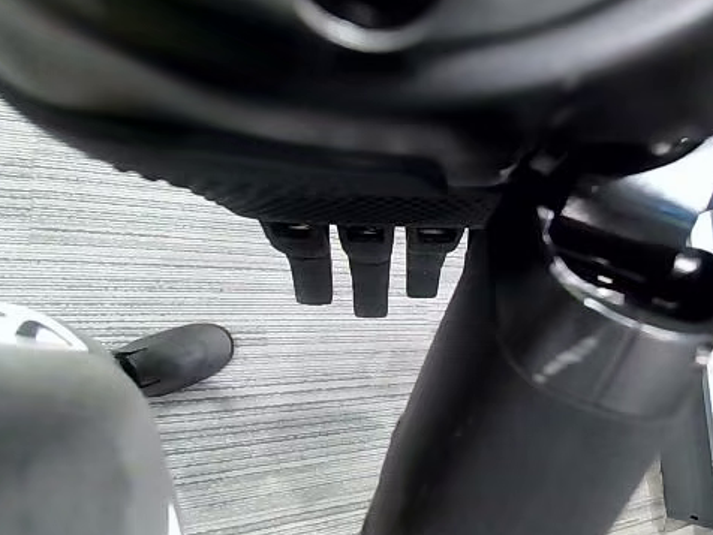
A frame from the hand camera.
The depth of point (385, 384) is 62 centimetres.
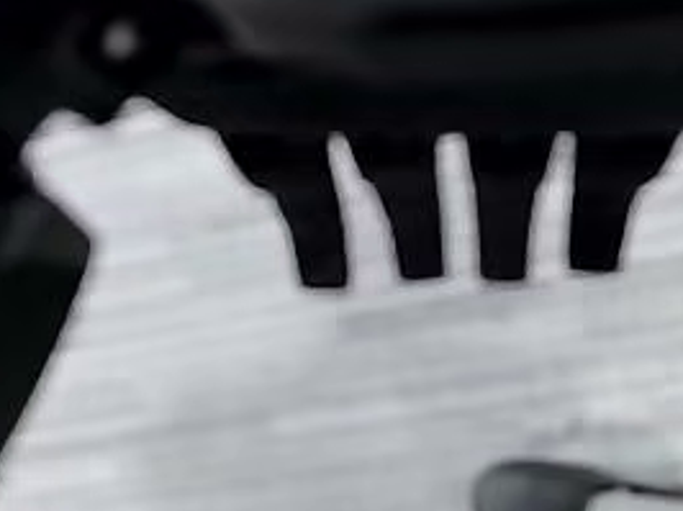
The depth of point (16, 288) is 8 centimetres.
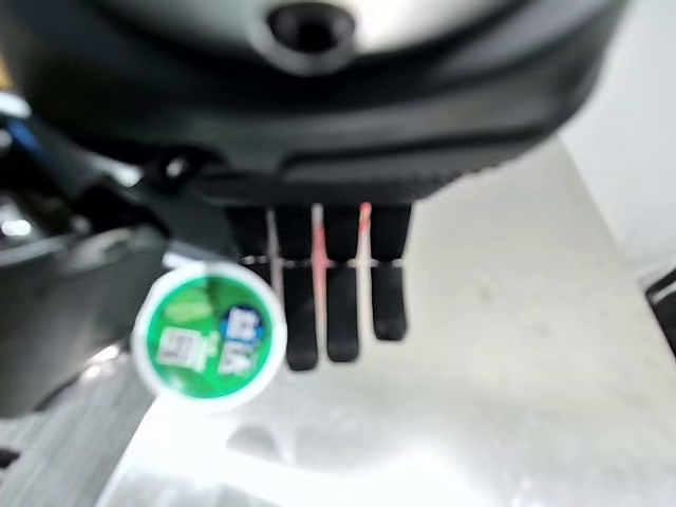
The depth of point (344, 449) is 27 centimetres.
